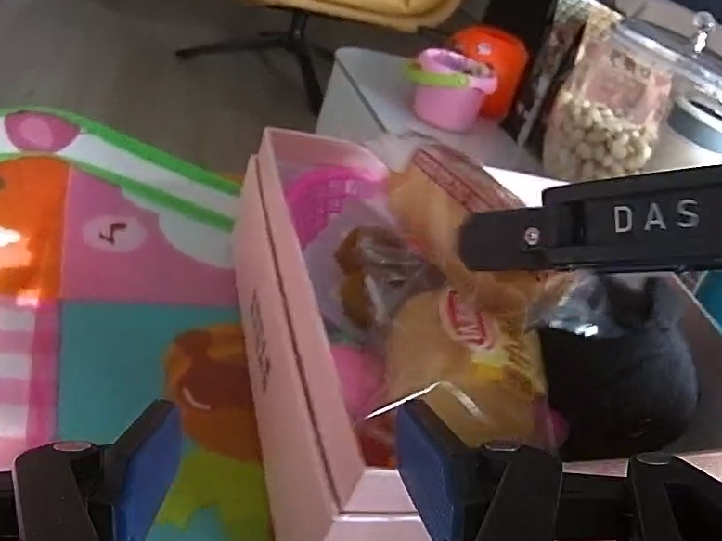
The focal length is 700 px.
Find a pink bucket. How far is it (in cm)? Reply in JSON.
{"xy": [451, 84], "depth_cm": 90.5}
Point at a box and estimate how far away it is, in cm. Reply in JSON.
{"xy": [348, 533], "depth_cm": 16.8}
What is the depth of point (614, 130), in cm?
71.6
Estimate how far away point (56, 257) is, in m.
0.31
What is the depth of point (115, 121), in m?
1.67
